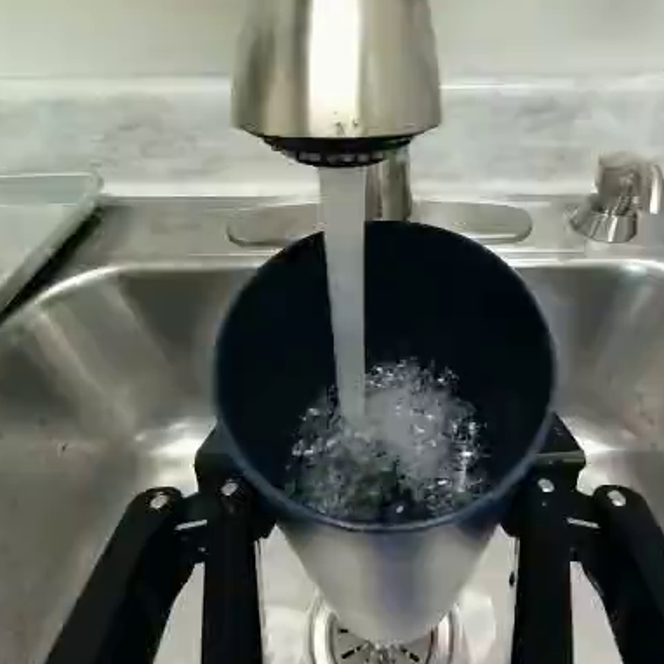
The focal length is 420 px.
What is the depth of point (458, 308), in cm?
14.6
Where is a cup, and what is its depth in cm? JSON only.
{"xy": [391, 577], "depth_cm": 10.4}
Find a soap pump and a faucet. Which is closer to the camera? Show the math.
Soap pump: pixel (616, 197), depth ≈ 33.1 cm
Faucet: pixel (341, 30), depth ≈ 8.7 cm
Comparison: 8.7 < 33.1
Closer to the camera: faucet
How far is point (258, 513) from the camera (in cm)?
12.5
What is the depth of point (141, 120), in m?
0.377
